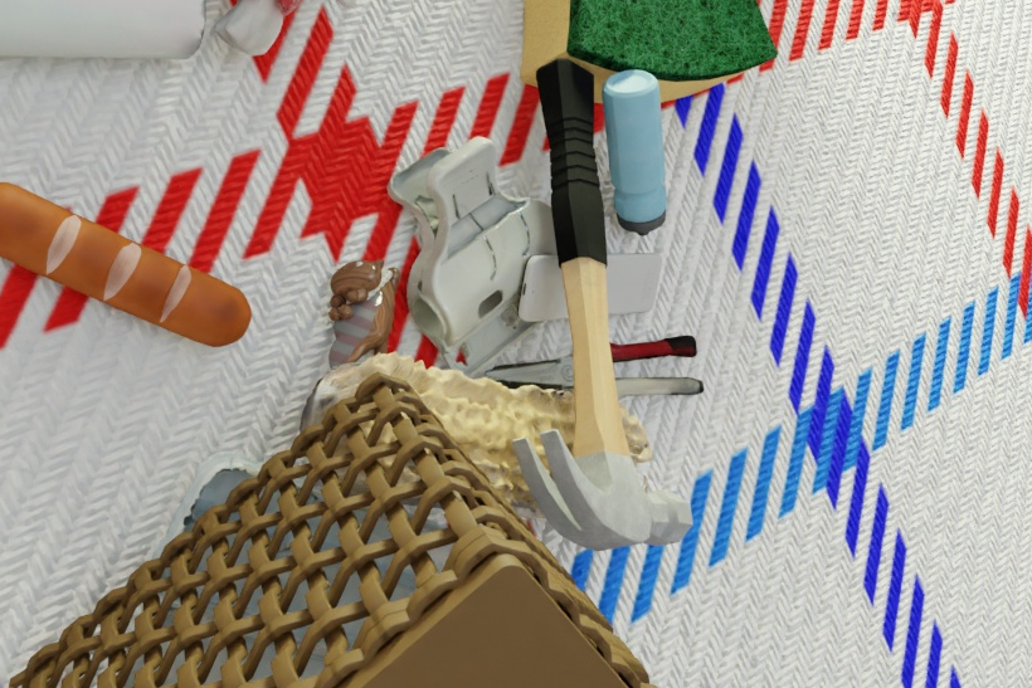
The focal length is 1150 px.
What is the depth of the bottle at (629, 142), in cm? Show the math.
Edges: (628, 70), (643, 234)
Physical size ≈ 12.0 cm
Size in pixels = sqrt((643 - 628)^2 + (234 - 70)^2) = 165 px
Distance from the camera = focal length * physical size / size in pixels = 1150 * 12.0 / 165 = 83.6 cm
